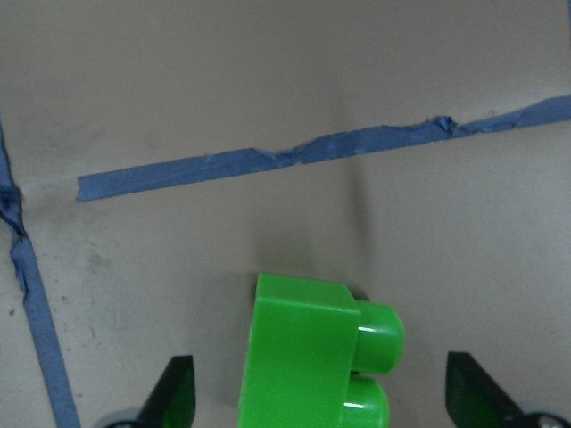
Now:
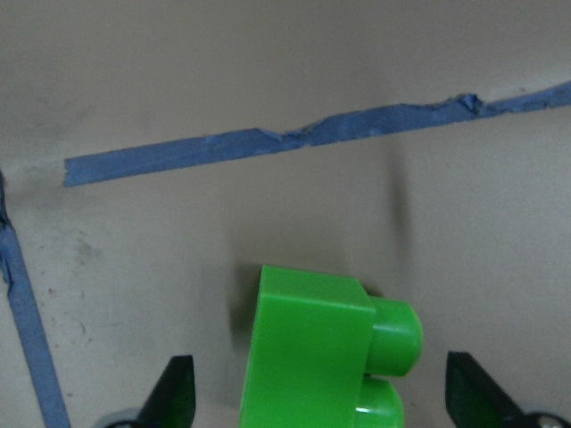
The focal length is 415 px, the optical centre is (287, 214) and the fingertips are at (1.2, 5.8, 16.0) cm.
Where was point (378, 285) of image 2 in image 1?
[365, 290]
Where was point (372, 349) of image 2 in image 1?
[358, 349]
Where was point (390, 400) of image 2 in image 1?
[376, 396]
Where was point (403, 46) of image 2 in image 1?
[384, 74]
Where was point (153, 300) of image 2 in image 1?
[158, 305]
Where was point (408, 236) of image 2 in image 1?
[391, 245]
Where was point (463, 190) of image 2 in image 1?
[441, 203]
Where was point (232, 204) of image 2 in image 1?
[230, 217]
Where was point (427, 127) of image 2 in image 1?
[407, 147]
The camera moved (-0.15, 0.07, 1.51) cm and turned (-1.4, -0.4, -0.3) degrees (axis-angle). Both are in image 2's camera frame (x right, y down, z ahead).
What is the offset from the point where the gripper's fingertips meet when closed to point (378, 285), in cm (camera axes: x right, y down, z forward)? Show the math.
Same point in image 1: (365, 290)
Lens distortion: small
Corrected for the turn = (365, 290) rotated by (1.4, 0.4, 0.3) degrees = (367, 280)
Disparity in x = 367 - 378 = -11 px
Pixels from centre = 367 - 287 = 80 px
Depth = (focal length * move right - pixels from centre * move ahead) / disparity = (415 * (-0.15) - 80 * 1.51) / (-11) = (-62.25 - 120.8) / (-11) = -183.05 / (-11) = 16.6 cm
Right of the camera = (x - centre x) * depth / focal length = (378 - 287) * 16.6 / 415 = 3.6 cm
Down from the camera = (y - centre y) * depth / focal length = (285 - 214) * 16.6 / 415 = 2.8 cm
From the fingertips = (right, down, depth) - fingertips = (3.6, 2.8, 16.6) - (1.2, 5.8, 16.0) = (2.4, -3.0, 0.6) cm
Between the fingers? no
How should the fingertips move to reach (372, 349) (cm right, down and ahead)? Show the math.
Same point in image 1: (358, 349)
Lens distortion: small
Corrected for the turn = (358, 349) rotated by (1.4, 0.4, 0.3) degrees = (360, 338)
Disparity in x = 360 - 372 = -12 px
Pixels from centre = 360 - 287 = 73 px
Depth = (focal length * move right - pixels from centre * move ahead) / disparity = (415 * (-0.15) - 73 * 1.51) / (-12) = (-62.25 - 110.23) / (-12) = -172.48 / (-12) = 14.4 cm
Right of the camera = (x - centre x) * depth / focal length = (372 - 287) * 14.4 / 415 = 2.9 cm
Down from the camera = (y - centre y) * depth / focal length = (349 - 214) * 14.4 / 415 = 4.7 cm
From the fingertips = (right, down, depth) - fingertips = (2.9, 4.7, 14.4) - (1.2, 5.8, 16.0) = (1.7, -1.1, -1.6) cm
Between the fingers? maybe
